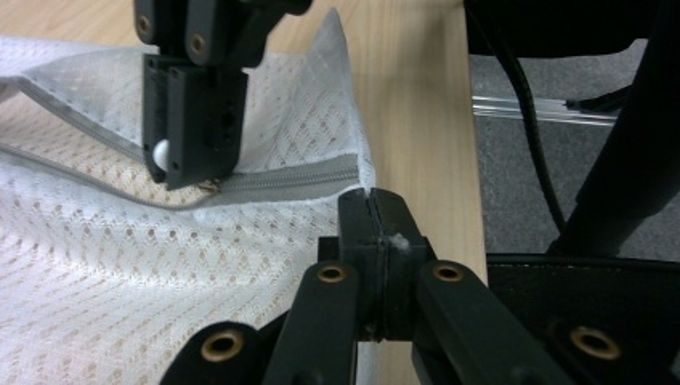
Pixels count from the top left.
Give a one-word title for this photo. Robotics
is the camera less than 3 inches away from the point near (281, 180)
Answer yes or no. no
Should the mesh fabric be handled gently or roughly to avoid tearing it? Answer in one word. Gently
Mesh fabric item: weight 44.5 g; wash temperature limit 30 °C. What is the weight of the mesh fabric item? 44.5 g
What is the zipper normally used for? It is used to open and close the fabric item it is sewn into.
